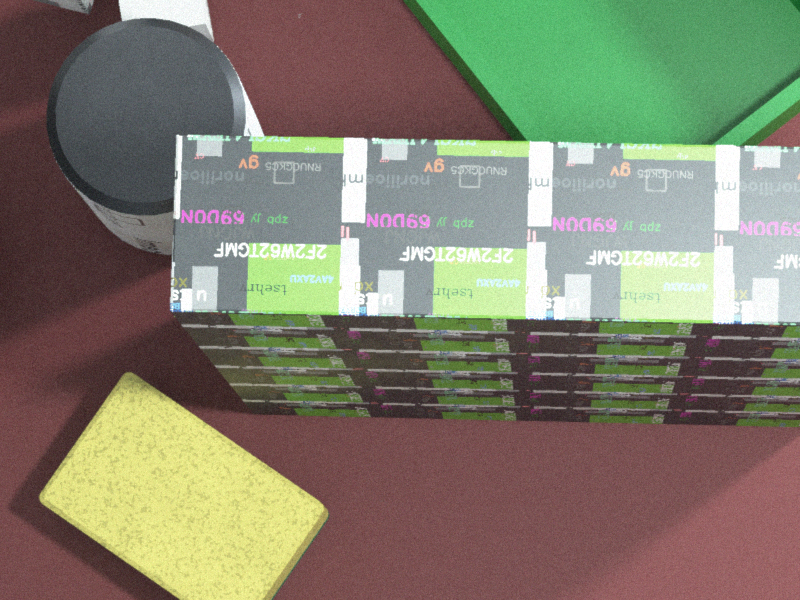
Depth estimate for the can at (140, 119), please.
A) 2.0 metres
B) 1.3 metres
B) 1.3 metres
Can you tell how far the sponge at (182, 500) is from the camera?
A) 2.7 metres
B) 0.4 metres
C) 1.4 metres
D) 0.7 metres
C) 1.4 metres
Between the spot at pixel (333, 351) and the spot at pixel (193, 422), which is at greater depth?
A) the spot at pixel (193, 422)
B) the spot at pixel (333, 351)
A) the spot at pixel (193, 422)
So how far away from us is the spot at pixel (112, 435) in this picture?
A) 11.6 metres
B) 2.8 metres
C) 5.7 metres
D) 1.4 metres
D) 1.4 metres
